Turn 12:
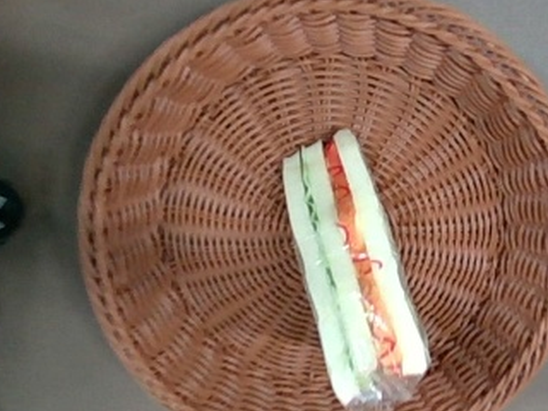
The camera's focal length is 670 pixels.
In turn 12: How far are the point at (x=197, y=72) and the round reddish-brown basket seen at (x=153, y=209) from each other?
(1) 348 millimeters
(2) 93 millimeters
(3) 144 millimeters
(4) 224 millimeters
2
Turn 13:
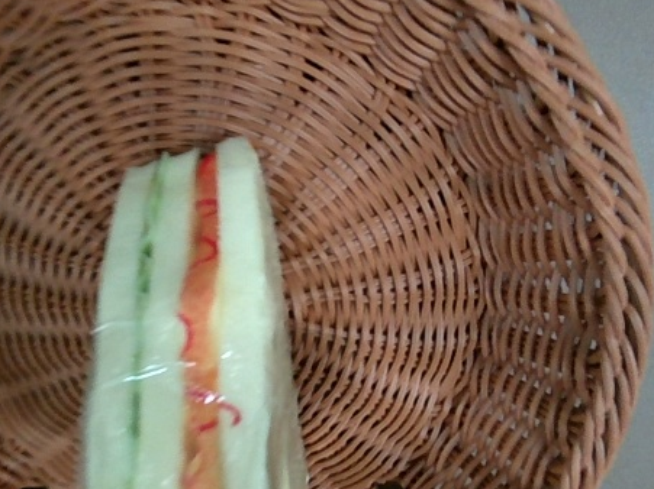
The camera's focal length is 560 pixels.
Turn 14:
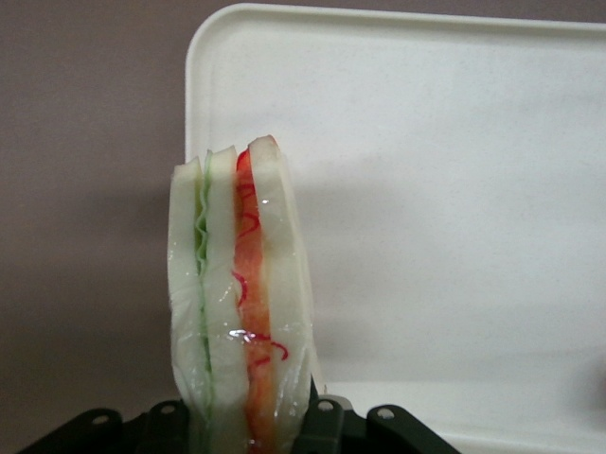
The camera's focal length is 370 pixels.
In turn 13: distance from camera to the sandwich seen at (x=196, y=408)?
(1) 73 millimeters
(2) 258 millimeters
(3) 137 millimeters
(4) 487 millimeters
3
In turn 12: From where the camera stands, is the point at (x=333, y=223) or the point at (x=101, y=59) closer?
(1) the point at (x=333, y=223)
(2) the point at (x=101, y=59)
1
